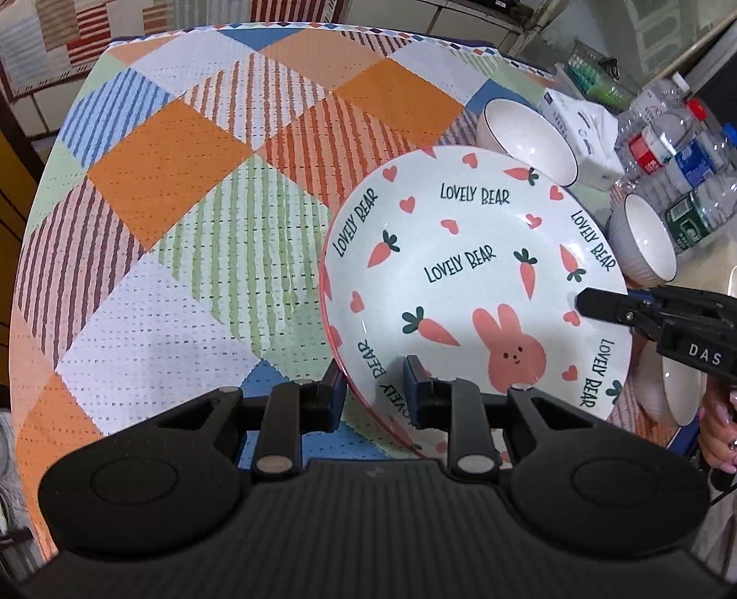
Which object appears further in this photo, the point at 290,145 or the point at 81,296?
the point at 290,145

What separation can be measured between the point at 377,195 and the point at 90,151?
0.291 metres

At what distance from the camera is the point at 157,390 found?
18.9 centimetres

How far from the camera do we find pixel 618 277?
0.186 meters

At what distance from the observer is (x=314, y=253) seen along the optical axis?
25.5 centimetres

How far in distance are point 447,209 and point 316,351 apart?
0.126m

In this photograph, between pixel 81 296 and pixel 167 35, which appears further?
pixel 167 35

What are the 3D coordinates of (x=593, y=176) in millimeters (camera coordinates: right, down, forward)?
(296, -145, 377)

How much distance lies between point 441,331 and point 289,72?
327mm

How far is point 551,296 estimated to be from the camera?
19.9cm

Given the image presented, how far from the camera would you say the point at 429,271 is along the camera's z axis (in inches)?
7.59

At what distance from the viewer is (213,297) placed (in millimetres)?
222

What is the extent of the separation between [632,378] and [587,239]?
0.220 meters

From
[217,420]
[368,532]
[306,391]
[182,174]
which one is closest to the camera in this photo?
[368,532]

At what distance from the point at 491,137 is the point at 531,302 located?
167 mm

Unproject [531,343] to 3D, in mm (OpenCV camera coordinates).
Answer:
(95, 35, 188)

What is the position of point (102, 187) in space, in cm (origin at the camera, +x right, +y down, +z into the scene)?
(-23.7, -8.5, 22.3)

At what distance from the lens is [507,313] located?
7.65 inches

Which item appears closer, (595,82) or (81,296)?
(81,296)

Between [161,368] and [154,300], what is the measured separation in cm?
4.9

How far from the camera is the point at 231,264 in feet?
0.768

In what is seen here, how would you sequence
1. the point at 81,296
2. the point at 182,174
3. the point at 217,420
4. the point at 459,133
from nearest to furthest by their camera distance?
the point at 217,420 < the point at 81,296 < the point at 182,174 < the point at 459,133

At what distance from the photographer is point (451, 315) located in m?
0.188
